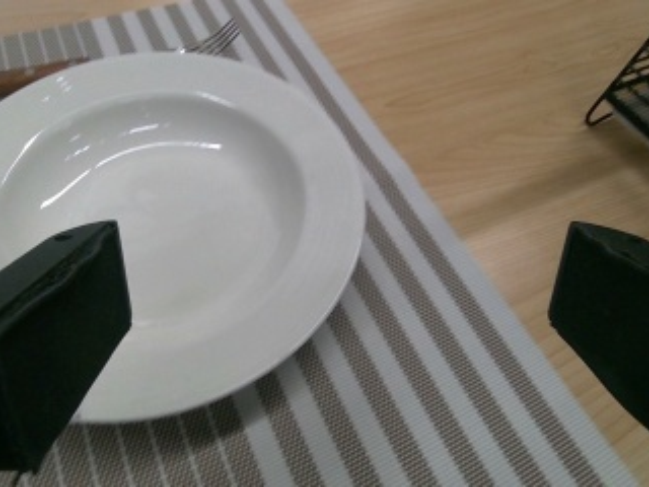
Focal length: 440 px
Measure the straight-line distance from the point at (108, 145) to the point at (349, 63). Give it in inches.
7.2 in

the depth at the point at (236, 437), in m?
0.193 m

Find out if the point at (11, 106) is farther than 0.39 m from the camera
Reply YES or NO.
NO

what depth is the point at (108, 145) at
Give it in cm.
25.2 cm

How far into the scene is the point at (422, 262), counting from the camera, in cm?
24.8 cm

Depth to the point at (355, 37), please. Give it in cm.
35.2 cm

